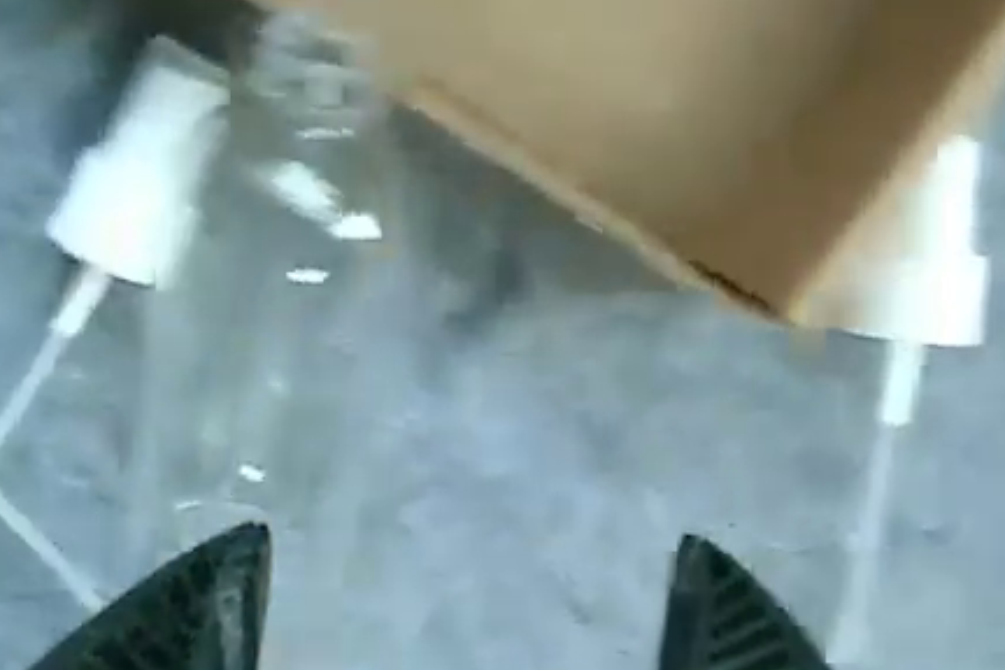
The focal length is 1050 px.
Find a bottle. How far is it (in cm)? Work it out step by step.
Location: (266, 343)
Edges: (159, 283), (377, 305)
Apparent span = sqrt((377 - 159)^2 + (305 - 283)^2) = 219 px
Physical span ≈ 4.3 cm
Distance from the camera = focal length * physical span / apparent span = 1050 * 4.3 / 219 = 20.6 cm
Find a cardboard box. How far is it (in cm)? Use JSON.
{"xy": [717, 22], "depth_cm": 19.5}
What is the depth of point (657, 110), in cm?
19.8
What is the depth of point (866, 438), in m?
0.22
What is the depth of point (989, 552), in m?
0.22
